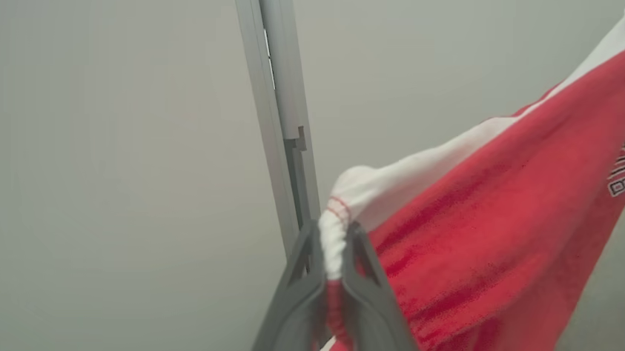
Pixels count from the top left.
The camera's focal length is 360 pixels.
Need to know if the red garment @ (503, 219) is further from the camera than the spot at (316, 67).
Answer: No
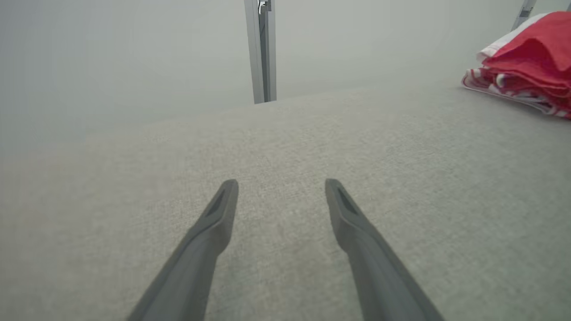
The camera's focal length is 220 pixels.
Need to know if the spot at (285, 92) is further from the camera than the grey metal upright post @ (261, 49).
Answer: Yes
